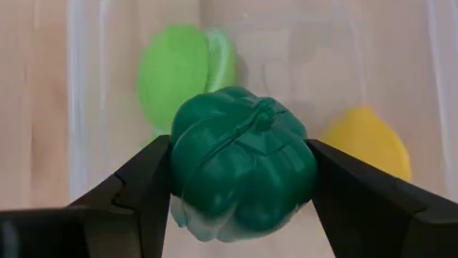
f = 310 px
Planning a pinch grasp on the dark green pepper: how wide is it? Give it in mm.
44 mm

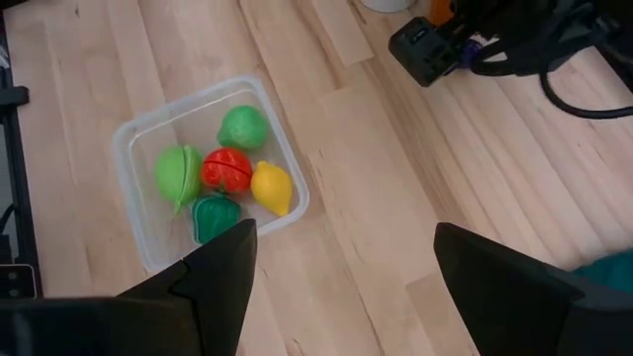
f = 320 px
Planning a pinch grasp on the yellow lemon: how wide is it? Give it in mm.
48 mm

